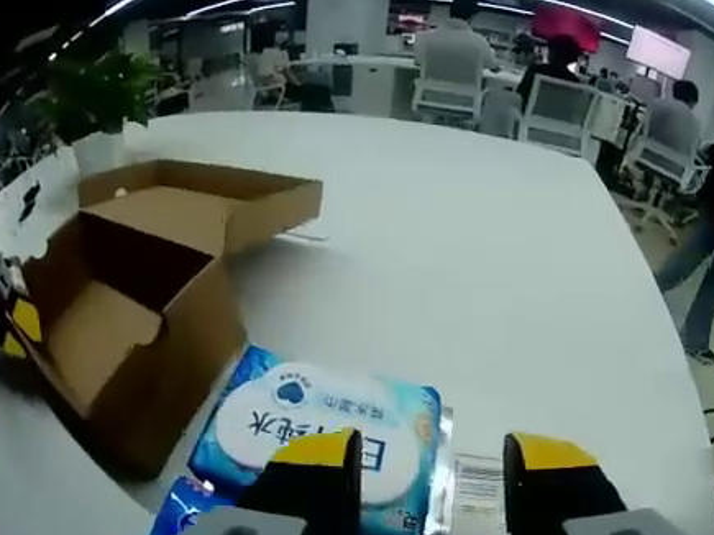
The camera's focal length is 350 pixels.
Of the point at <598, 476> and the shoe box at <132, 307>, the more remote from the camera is the shoe box at <132, 307>.
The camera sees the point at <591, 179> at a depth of 612 millimeters.
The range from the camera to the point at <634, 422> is 195 millimeters.
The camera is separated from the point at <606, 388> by 228 millimeters.
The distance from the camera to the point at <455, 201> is 493 millimeters.
